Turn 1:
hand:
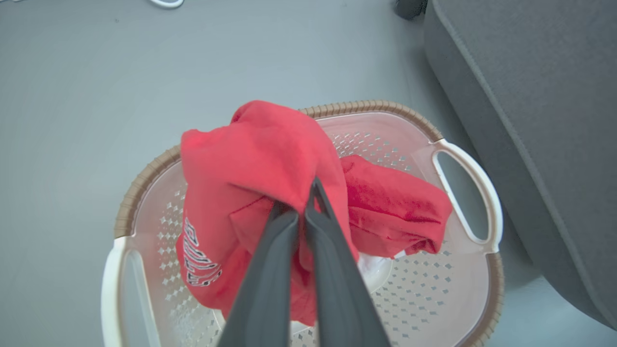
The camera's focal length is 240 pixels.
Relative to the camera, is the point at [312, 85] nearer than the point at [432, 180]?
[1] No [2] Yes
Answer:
[1]
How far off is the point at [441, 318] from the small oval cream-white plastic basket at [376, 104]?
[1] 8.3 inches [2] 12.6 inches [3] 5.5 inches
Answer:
[1]
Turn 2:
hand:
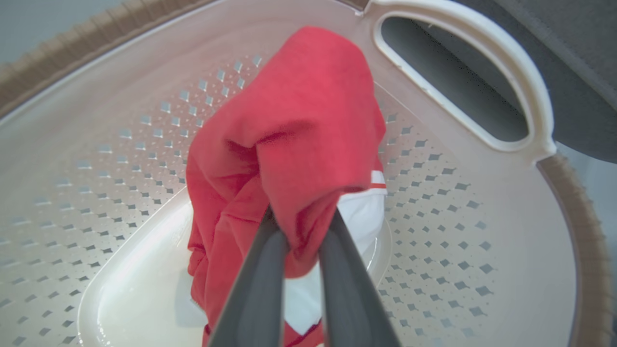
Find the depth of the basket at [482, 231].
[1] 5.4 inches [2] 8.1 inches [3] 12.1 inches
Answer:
[1]
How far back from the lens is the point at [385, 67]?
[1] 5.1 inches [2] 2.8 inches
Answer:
[1]
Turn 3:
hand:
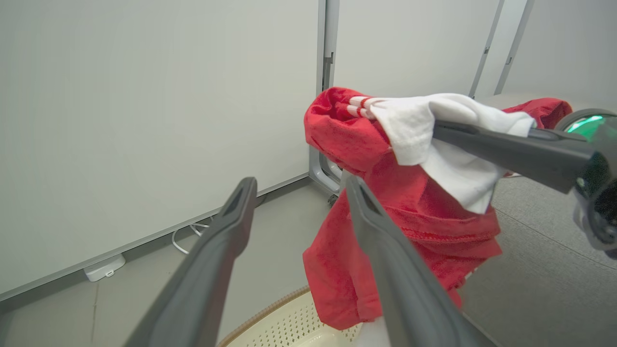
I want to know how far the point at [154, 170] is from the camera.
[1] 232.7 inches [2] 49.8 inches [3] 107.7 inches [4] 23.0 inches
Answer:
[4]
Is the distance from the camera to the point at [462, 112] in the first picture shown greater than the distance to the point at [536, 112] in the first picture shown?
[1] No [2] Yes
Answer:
[2]
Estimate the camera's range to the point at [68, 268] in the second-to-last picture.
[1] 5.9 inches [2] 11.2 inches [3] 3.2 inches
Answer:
[1]
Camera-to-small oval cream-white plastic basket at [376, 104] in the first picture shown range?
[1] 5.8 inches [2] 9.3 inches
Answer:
[2]
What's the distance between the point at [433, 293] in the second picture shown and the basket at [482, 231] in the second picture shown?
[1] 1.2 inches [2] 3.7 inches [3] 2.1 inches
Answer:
[3]
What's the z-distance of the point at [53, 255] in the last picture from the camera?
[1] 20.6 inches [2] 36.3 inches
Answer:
[1]
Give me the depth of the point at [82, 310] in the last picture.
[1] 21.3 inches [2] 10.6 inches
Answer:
[1]
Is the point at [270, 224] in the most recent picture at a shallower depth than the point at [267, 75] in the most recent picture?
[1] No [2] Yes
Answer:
[1]
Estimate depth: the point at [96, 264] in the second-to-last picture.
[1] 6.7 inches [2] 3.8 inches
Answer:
[1]
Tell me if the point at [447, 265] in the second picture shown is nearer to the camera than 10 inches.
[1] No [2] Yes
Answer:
[2]
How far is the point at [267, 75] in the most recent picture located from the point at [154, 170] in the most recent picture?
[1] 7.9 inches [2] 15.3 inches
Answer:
[2]
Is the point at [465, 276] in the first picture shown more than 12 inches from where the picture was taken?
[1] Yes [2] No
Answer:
[2]
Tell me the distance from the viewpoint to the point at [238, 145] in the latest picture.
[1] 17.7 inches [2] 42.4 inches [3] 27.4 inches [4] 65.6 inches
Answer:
[3]
